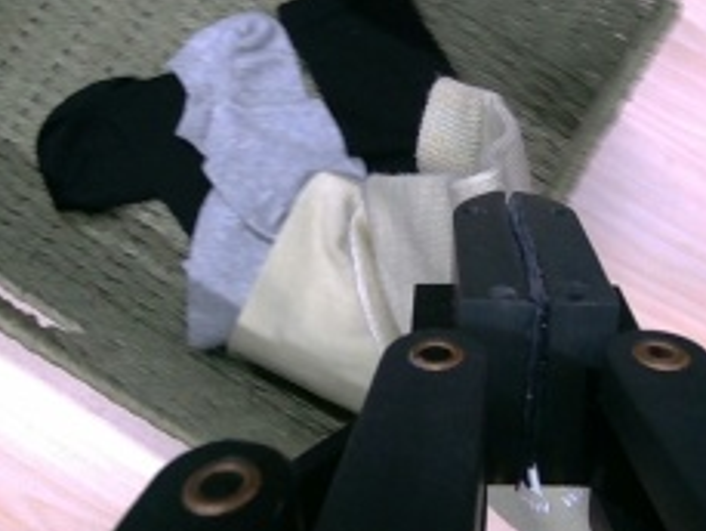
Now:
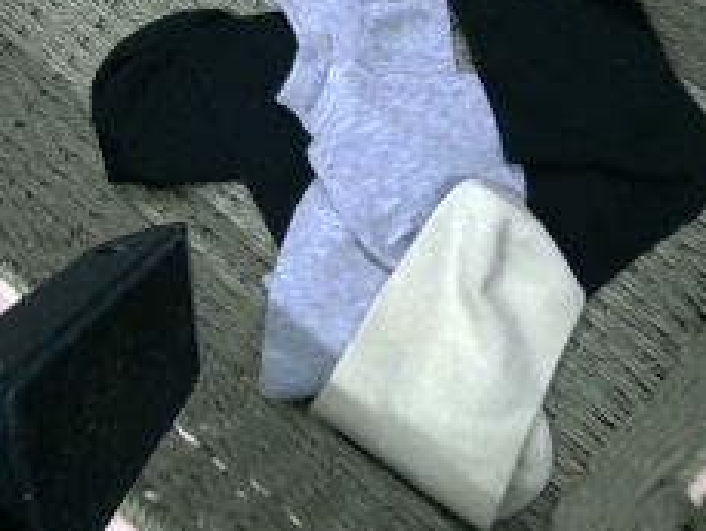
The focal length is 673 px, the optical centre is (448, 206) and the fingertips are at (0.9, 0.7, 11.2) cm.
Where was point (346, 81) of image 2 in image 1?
[226, 115]
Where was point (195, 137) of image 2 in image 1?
[120, 170]
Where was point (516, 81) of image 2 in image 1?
[350, 100]
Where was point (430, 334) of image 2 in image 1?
[307, 282]
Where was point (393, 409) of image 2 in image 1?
[286, 338]
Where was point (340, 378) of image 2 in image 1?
[245, 320]
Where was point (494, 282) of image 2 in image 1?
[347, 240]
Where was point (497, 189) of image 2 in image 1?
[343, 176]
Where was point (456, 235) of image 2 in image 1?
[317, 210]
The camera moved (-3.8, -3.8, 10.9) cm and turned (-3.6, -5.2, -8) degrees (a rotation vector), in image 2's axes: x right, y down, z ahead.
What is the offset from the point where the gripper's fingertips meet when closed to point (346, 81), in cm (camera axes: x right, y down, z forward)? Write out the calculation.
In image 1: (226, 115)
Lens distortion: small
Corrected for the turn = (226, 115) rotated by (3.6, 5.2, 8) degrees = (307, 49)
Shift in x = 307 - 346 = -39 px
Pixels from centre = 307 - 448 = -141 px
Depth = (focal length · move right - pixels from centre · move ahead) / shift = (673 · (-3.8) - (-141) · 10.9) / (-39) = (-2557.4 - (-1536.9)) / (-39) = -1020.5 / (-39) = 26.2 cm
Right of the camera = (x - centre x) · depth / focal length = (346 - 448) · 26.2 / 673 = -4.0 cm
Down from the camera = (y - centre y) · depth / focal length = (81 - 206) · 26.2 / 673 = -4.9 cm
Offset = (right, down, depth) - fingertips = (-4.0, -4.9, 26.2) - (0.9, 0.7, 11.2) = (-4.9, -5.6, 15.0) cm
Would the fingertips close on that exact spot? no
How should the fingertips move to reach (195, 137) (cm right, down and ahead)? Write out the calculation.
In image 1: (120, 170)
Lens distortion: small
Corrected for the turn = (120, 170) rotated by (3.6, 5.2, 8) degrees = (201, 90)
Shift in y = 90 - 137 = -47 px
Pixels from centre = 90 - 206 = -116 px
Depth = (focal length · move down - pixels from centre · move ahead) / shift = (673 · (-3.8) - (-116) · 10.9) / (-47) = (-2557.4 - (-1264.4)) / (-47) = -1293 / (-47) = 27.5 cm
Right of the camera = (x - centre x) · depth / focal length = (195 - 448) · 27.5 / 673 = -10.3 cm
Down from the camera = (y - centre y) · depth / focal length = (137 - 206) · 27.5 / 673 = -2.8 cm
Offset = (right, down, depth) - fingertips = (-10.3, -2.8, 27.5) - (0.9, 0.7, 11.2) = (-11.2, -3.5, 16.3) cm
Would the fingertips close on that exact spot? no
